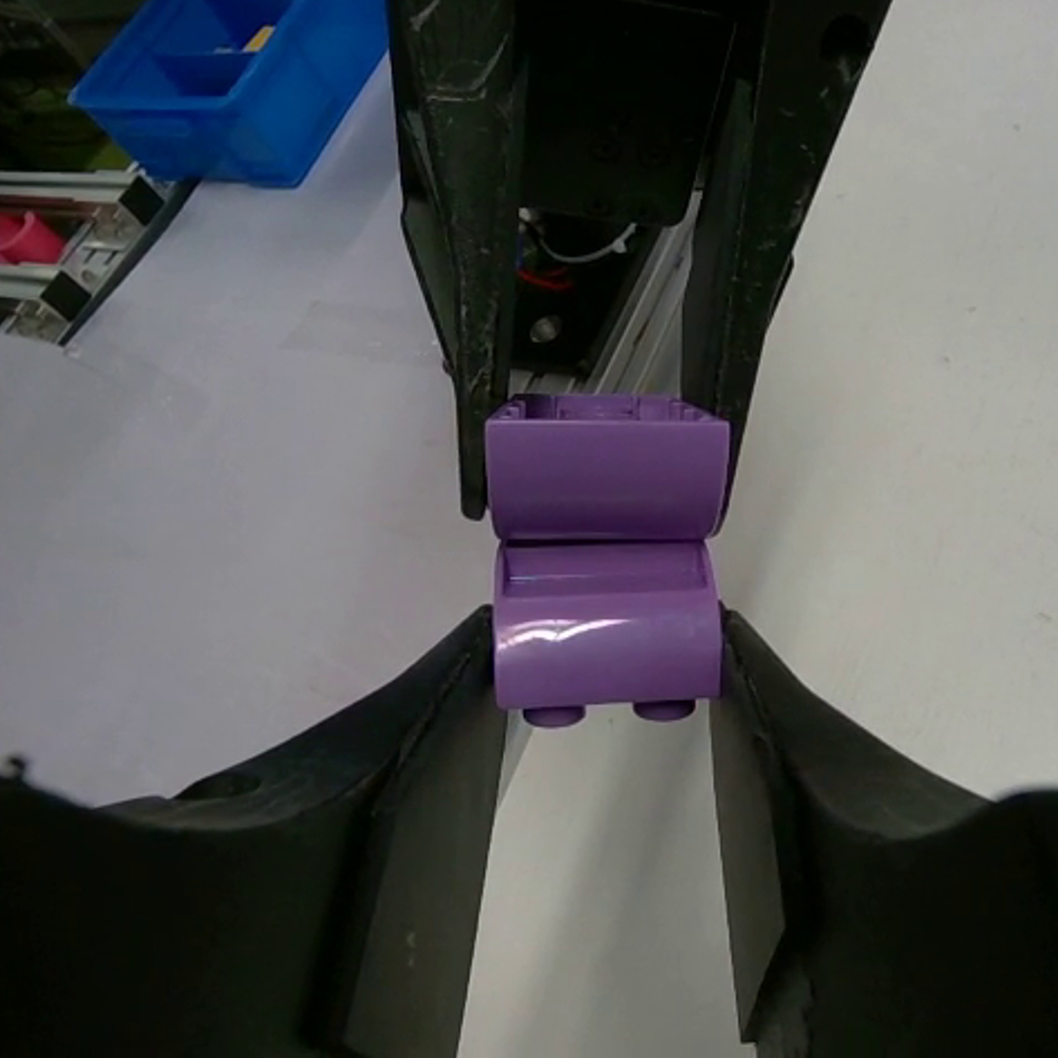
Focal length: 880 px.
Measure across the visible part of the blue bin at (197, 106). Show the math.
True size ≈ 23.7 cm
Edges: (79, 84), (363, 84)
Size in the image = 363 - 79 = 284 px
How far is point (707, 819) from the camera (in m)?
0.36
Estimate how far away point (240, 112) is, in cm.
65.2
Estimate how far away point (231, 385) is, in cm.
61.0
